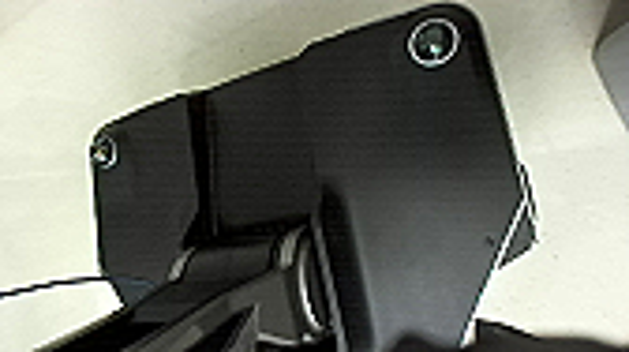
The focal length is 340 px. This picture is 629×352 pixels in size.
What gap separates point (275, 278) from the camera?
337 mm

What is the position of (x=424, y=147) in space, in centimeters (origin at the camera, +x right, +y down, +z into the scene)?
(12.9, -3.3, 39.5)

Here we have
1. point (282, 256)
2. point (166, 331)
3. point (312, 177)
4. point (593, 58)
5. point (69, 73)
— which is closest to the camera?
point (166, 331)

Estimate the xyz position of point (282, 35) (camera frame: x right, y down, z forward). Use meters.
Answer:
(-0.071, -0.315, 0.758)

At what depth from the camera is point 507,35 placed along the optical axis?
1.982ft

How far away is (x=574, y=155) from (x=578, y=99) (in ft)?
0.314

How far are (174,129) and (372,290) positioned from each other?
1.234 feet

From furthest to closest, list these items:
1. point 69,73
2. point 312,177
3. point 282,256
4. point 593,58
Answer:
1. point 69,73
2. point 593,58
3. point 312,177
4. point 282,256

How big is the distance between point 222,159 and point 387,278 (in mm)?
304

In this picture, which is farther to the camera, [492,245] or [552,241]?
[552,241]

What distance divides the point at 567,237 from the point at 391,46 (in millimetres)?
465

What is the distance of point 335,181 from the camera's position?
42.1cm

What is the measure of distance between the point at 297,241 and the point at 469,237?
19.2cm

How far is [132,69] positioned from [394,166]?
0.796 m

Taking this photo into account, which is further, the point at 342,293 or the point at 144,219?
the point at 144,219

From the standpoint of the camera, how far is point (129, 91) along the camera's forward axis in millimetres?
895

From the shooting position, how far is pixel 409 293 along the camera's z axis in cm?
39.0

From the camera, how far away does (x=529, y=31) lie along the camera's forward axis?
593 millimetres

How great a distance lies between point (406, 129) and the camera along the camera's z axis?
40.2 centimetres

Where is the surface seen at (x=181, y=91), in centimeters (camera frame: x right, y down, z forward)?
(-33.1, -21.1, 84.4)

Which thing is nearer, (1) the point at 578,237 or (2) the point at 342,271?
(2) the point at 342,271

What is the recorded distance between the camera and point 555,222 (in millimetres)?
587

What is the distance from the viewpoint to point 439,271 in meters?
0.384
